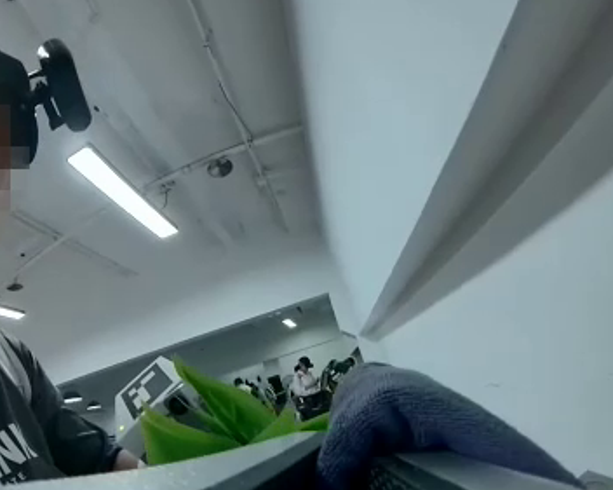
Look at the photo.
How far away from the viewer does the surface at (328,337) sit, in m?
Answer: about 4.433 m
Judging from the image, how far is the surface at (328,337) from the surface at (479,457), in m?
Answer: about 4.660 m
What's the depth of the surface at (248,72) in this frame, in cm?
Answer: about 174.0 cm
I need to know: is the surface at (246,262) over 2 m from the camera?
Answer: yep
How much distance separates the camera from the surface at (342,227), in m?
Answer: about 1.749 m
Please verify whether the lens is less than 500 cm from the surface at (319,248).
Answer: yep
